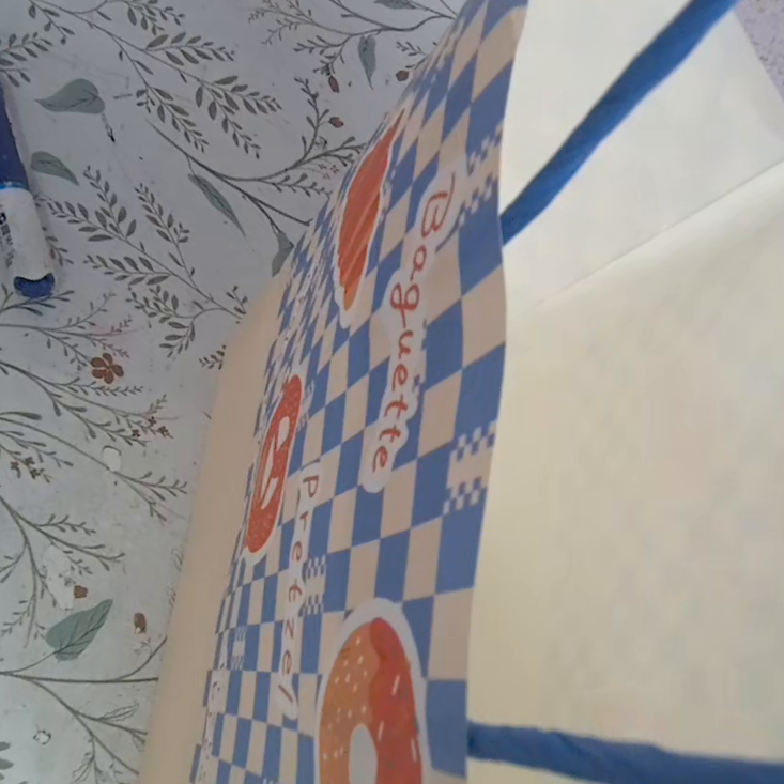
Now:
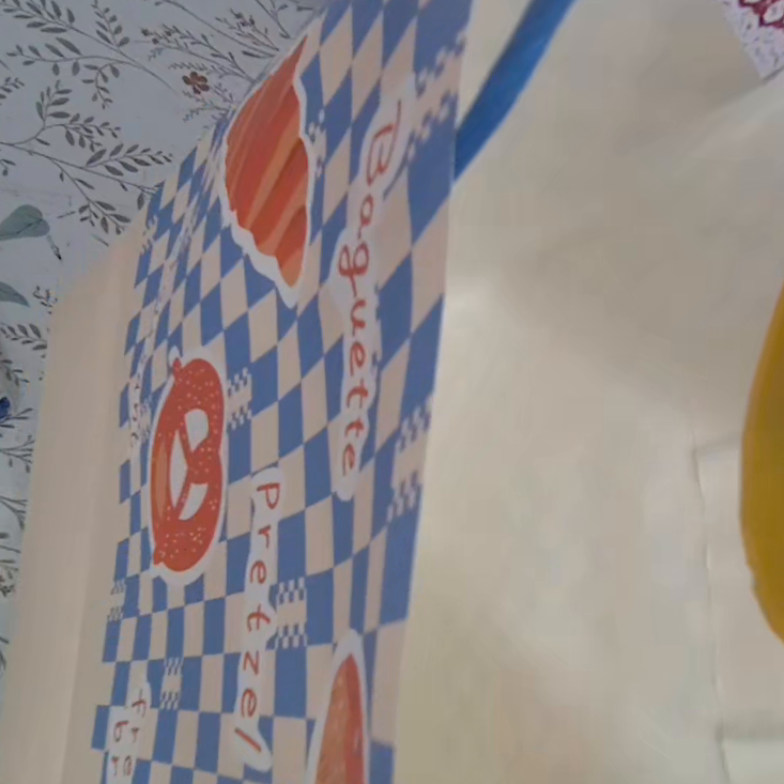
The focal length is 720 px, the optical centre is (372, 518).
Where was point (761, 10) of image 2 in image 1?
out of view
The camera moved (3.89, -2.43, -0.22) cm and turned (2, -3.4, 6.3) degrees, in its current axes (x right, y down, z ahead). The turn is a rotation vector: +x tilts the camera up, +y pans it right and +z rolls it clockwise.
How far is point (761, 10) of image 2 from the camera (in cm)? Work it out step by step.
Same point in image 1: out of view, so can't triangulate
Estimated depth ≈ 51.7 cm
